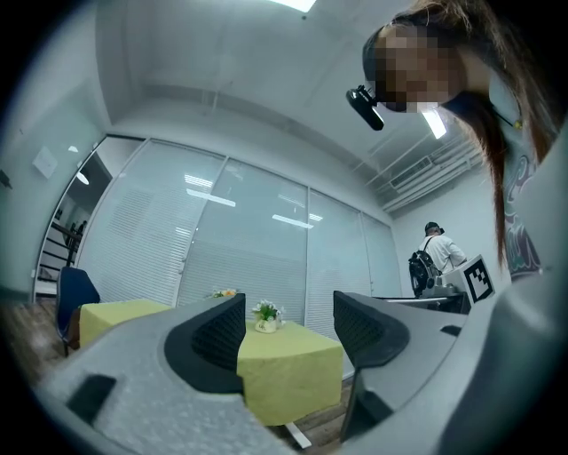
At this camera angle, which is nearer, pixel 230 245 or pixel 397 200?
pixel 230 245

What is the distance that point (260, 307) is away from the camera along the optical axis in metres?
0.720

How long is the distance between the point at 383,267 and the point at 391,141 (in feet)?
7.053

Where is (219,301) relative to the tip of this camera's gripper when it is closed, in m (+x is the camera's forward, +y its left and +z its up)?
(-0.041, 0.049, 0.009)

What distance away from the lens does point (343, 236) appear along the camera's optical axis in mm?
1681

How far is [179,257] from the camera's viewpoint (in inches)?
33.83

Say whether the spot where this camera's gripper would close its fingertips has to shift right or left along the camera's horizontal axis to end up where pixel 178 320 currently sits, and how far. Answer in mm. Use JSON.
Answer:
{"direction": "left", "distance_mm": 56}

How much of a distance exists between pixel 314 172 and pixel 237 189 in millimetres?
1166

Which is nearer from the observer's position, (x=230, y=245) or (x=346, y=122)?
(x=230, y=245)

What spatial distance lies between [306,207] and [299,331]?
1248mm

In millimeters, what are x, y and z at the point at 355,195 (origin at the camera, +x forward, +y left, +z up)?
(2150, -1165, 566)

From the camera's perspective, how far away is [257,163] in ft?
4.897

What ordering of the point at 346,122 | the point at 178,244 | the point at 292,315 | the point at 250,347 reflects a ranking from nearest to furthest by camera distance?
the point at 250,347
the point at 178,244
the point at 292,315
the point at 346,122

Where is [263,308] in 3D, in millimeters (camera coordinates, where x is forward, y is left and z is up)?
(716, 149, -481)

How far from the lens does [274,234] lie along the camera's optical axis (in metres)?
1.286

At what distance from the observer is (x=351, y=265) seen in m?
1.554

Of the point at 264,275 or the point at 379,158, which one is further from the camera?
the point at 379,158

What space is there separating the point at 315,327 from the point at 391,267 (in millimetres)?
1806

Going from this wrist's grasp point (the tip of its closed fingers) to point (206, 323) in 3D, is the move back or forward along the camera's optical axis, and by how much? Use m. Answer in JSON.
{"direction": "back", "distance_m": 0.064}

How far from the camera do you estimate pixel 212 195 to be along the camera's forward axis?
1157 millimetres

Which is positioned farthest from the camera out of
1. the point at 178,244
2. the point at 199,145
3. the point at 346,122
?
the point at 346,122

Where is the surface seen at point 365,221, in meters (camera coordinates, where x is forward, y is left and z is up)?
(2.025, -1.263, 0.097)

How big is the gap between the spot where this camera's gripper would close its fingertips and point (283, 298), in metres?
1.130

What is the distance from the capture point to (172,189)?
1.003 m

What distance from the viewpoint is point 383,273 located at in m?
1.798

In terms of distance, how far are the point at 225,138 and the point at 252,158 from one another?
0.486 meters

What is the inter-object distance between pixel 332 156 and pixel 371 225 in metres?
1.445
